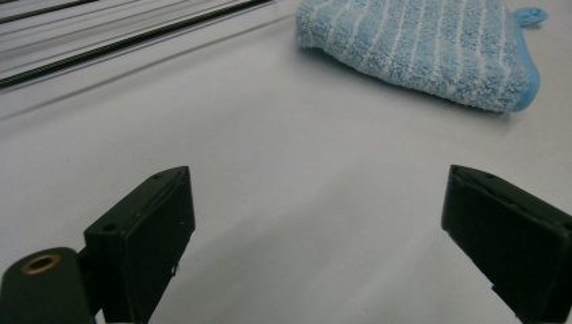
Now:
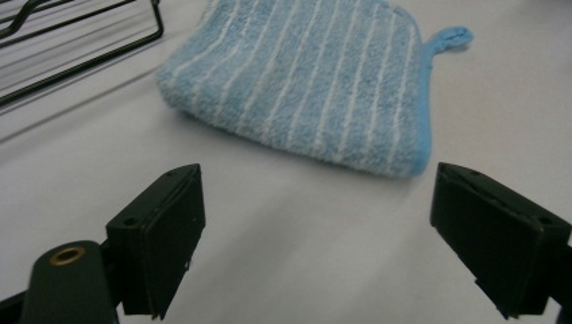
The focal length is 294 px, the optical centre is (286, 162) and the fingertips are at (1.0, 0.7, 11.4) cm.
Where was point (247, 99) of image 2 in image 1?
[374, 35]
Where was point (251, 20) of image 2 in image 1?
out of view
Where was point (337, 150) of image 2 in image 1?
[452, 81]
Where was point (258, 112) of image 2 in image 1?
[383, 47]
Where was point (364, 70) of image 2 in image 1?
[465, 26]
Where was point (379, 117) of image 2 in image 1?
[486, 59]
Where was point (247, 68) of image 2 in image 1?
[367, 15]
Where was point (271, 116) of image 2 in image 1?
[393, 52]
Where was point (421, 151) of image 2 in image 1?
[531, 83]
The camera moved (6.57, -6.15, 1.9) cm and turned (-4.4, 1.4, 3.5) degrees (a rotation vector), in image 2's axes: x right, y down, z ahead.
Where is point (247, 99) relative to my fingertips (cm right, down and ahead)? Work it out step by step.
Match in image 1: (374, 35)
Lens distortion: small
Corrected for the turn = (374, 35) rotated by (4.4, -1.4, -3.5) degrees = (361, 3)
Parallax in x = 361 - 247 = 114 px
Pixels from centre = 361 - 286 = 75 px
Depth = (focal length * move right - pixels from centre * move ahead) / parallax = (294 * 6.57 - 75 * 1.9) / 114 = (1931.58 - 142.5) / 114 = 1789.08 / 114 = 15.7 cm
Right of the camera = (x - centre x) * depth / focal length = (247 - 286) * 15.7 / 294 = -2.1 cm
Down from the camera = (y - centre y) * depth / focal length = (99 - 162) * 15.7 / 294 = -3.4 cm
From the fingertips = (right, down, depth) - fingertips = (-2.1, -3.4, 15.7) - (1.0, 0.7, 11.4) = (-3.1, -4.1, 4.3) cm
Would the fingertips close on that exact spot? no
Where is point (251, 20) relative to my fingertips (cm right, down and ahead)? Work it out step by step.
Match in image 1: out of view, so can't triangulate
Estimated depth: about 18.9 cm
Right of the camera = (x - centre x) * depth / focal length = (251 - 286) * 18.9 / 294 = -2.2 cm
Down from the camera = (y - centre y) * depth / focal length = (20 - 162) * 18.9 / 294 = -9.1 cm
From the fingertips = (right, down, depth) - fingertips = (-2.2, -9.1, 18.9) - (1.0, 0.7, 11.4) = (-3.2, -9.8, 7.5) cm
Would the fingertips close on that exact spot? no
